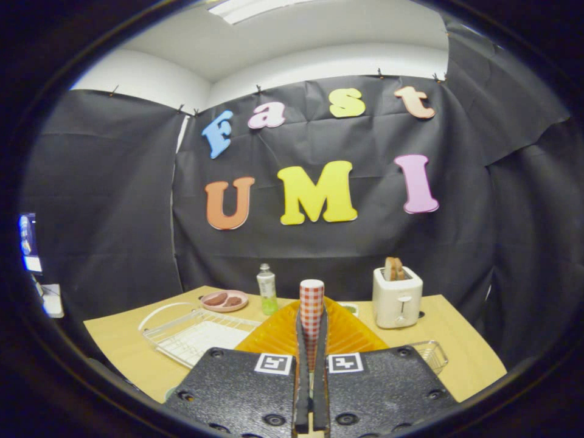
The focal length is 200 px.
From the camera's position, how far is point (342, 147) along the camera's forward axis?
858 mm

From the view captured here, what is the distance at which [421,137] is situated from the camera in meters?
0.71

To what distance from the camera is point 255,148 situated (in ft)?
3.34

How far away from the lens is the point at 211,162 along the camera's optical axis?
1109 mm

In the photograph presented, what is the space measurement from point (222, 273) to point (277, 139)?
0.88 metres

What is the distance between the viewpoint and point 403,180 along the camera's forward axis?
2.456 ft

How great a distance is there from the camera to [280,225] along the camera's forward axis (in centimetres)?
93.0

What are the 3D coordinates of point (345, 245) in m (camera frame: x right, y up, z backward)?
(0.229, -0.131, -0.820)

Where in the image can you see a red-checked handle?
(311, 306)

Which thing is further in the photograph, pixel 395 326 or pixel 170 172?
pixel 170 172

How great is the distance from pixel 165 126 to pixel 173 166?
374 mm

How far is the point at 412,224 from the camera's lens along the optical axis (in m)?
0.72

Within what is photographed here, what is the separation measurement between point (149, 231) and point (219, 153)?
685 millimetres

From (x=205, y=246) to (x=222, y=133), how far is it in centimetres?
81.0

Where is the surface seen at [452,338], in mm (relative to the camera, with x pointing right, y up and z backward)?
(396, -350, -265)

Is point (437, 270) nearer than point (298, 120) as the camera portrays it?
Yes

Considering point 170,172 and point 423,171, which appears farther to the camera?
point 170,172

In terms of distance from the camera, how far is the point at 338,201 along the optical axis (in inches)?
33.56
